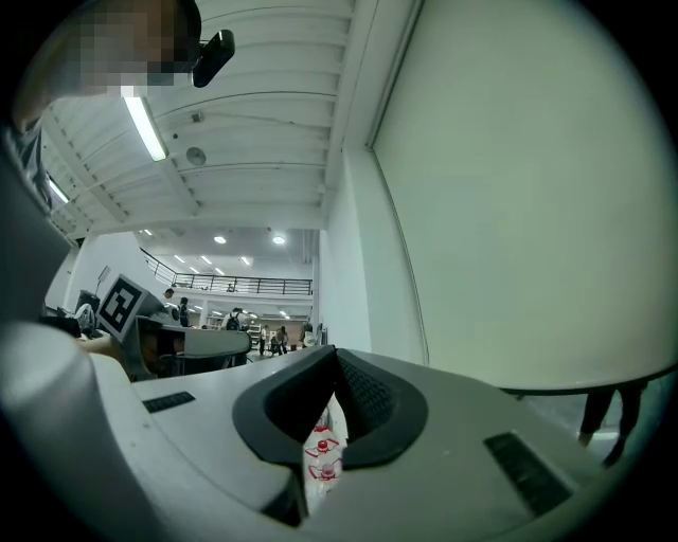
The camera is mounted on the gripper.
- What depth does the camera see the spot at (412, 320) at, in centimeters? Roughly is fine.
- 58 centimeters
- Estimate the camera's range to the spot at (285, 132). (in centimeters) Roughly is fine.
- 115 centimeters
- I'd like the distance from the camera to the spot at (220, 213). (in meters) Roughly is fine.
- 1.82 meters
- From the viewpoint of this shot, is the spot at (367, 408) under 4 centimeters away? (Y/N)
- N
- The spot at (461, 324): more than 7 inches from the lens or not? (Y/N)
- Y
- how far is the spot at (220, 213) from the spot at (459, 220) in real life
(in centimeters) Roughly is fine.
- 246 centimeters
